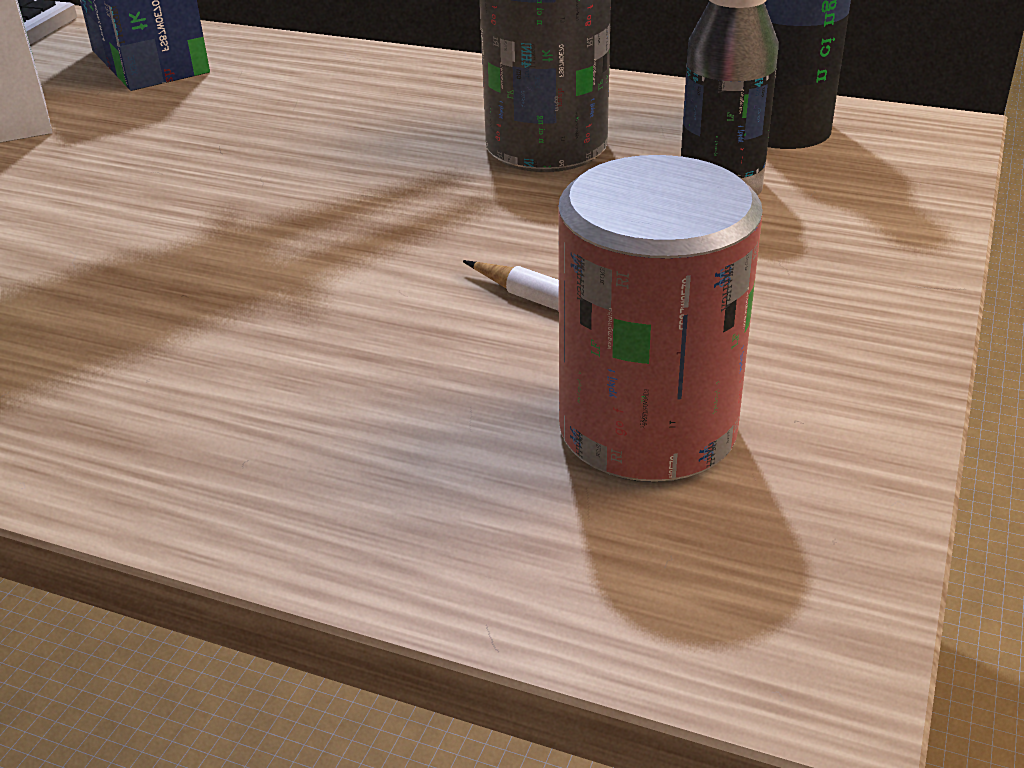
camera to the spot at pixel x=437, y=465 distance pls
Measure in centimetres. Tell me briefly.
47.7 cm.
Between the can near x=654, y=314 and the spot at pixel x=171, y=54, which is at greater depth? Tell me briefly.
The spot at pixel x=171, y=54 is further.
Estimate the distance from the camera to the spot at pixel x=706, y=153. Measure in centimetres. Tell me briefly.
Estimated at 63.6 cm.
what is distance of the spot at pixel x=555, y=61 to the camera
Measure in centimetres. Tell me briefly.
Its depth is about 64.3 cm.
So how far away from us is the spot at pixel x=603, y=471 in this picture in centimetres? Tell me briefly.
I'd estimate 46.4 cm.
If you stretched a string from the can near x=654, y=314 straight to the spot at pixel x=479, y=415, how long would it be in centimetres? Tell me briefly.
That's roughly 11.7 cm.
